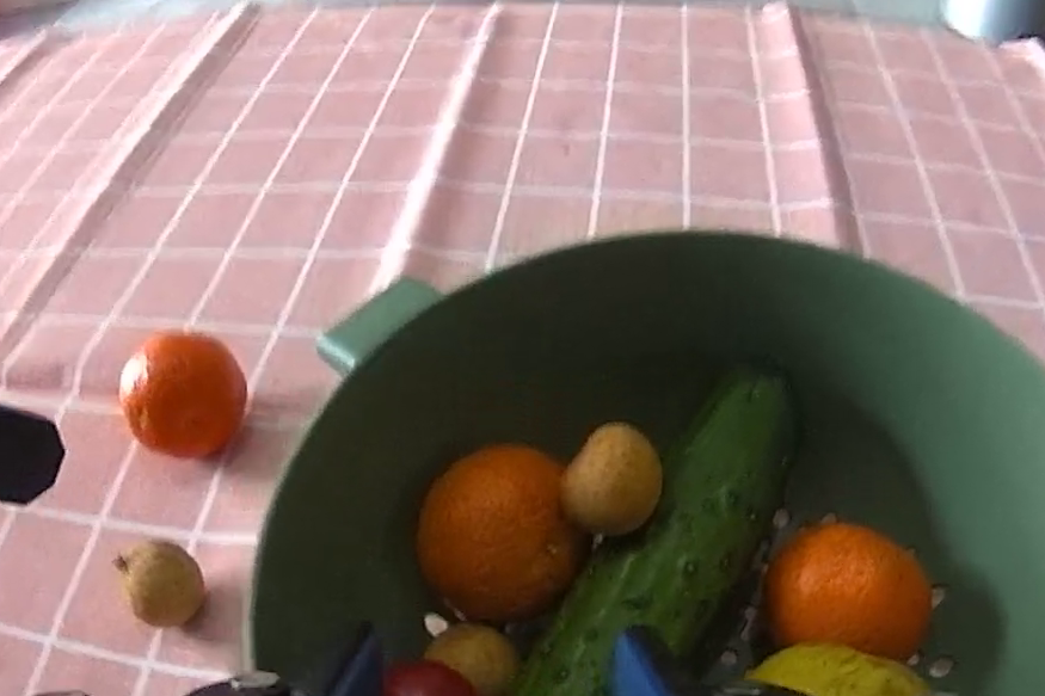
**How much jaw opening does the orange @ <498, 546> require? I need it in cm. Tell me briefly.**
About 3.9 centimetres, judging by the image.

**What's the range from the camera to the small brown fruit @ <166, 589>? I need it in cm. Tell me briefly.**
24.4 centimetres.

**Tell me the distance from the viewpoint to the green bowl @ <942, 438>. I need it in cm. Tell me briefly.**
22.4 centimetres from the camera.

